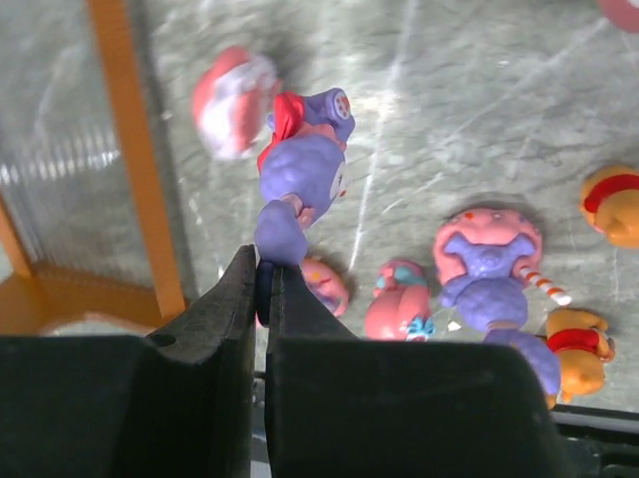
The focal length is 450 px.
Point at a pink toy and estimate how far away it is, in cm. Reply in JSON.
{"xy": [235, 92], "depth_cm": 21.1}
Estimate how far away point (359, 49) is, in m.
0.233
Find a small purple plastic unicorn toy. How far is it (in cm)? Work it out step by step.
Location: (301, 165)
Opposite edges: (259, 169), (344, 182)
Size in pixels = √((344 − 259)² + (182 − 169)²) = 86 px
Real size ≈ 3.1 cm
Distance from the camera = focal length × real size ÷ size in pixels = 450 × 3.1 ÷ 86 = 16.2 cm
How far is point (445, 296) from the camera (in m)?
0.251
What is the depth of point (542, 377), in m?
0.201
